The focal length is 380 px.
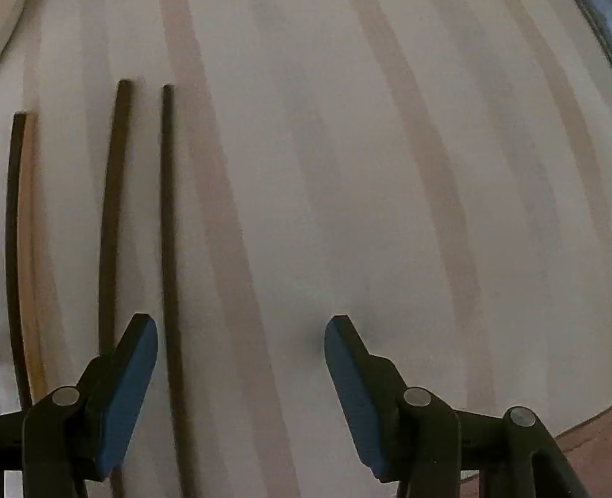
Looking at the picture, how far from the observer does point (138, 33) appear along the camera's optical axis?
13.8 centimetres

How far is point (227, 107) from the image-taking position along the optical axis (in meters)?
0.135

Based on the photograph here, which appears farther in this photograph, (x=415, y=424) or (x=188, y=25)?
(x=188, y=25)

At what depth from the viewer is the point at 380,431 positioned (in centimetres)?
7.1

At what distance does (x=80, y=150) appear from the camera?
0.446 feet

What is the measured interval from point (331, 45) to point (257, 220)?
77 millimetres

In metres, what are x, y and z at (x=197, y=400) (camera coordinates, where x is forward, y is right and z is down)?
(0.129, -0.039, 0.057)

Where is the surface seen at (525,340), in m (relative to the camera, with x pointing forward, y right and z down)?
(0.127, 0.088, 0.036)

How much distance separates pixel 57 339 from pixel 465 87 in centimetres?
20.0

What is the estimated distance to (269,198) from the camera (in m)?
0.133

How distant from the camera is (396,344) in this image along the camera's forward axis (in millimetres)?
128

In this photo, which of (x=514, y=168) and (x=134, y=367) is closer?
(x=134, y=367)

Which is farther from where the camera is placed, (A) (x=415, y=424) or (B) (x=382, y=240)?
(B) (x=382, y=240)

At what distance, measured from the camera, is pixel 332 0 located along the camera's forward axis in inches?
5.38

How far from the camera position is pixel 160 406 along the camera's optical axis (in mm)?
128

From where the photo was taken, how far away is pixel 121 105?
0.447 ft

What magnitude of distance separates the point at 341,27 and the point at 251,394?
0.148 metres

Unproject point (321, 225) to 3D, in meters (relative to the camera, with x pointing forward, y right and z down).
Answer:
(0.132, 0.005, -0.008)

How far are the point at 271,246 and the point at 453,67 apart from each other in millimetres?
104

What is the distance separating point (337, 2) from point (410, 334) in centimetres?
13.6

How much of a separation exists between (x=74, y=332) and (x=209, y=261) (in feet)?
0.221
